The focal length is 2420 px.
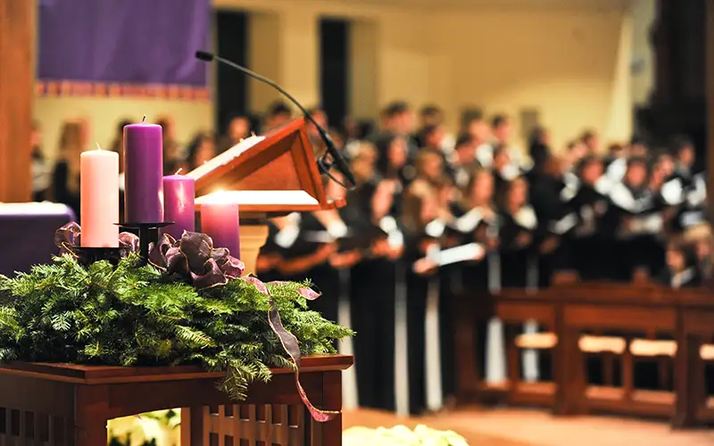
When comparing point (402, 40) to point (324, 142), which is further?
point (402, 40)

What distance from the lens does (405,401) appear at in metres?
14.9

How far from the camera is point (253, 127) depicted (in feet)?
68.4

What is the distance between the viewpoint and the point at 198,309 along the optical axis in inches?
159

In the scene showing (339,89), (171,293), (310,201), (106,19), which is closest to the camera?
(171,293)

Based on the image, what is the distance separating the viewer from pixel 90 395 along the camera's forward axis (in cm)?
380

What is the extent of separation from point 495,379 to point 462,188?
1.44m

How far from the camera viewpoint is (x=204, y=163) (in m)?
5.84

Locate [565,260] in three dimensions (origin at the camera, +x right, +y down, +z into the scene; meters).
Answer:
(1.51, 0.27, 17.49)

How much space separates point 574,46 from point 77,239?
27.7m

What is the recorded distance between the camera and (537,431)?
1406 cm

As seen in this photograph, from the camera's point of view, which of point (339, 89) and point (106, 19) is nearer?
point (106, 19)

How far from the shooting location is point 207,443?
501cm

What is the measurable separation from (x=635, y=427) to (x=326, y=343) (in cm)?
1008

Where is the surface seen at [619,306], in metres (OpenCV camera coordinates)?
(1.61, 0.51, 14.86)

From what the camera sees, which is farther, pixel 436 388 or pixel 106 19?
pixel 436 388

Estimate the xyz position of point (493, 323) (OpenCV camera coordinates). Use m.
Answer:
(0.94, 0.69, 16.54)

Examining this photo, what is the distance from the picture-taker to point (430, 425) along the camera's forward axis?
695cm

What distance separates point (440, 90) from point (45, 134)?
283 inches

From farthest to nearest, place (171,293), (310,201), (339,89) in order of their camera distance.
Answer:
(339,89) → (310,201) → (171,293)

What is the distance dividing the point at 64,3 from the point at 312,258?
4.26m

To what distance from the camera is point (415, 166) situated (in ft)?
56.2

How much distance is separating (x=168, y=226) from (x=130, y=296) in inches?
19.5
